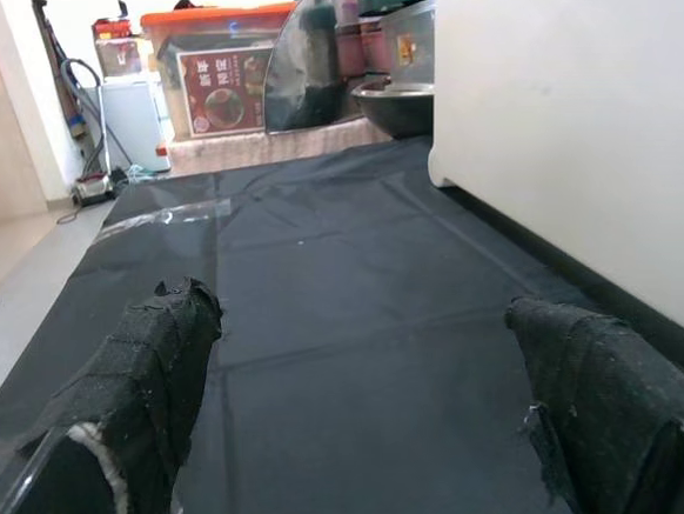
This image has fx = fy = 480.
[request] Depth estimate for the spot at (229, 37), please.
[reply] Estimated at 0.930m.
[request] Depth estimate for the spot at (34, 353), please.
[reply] Estimated at 0.326m.
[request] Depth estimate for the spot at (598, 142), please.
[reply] Estimated at 0.284m.
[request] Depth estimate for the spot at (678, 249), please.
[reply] Estimated at 0.239m.
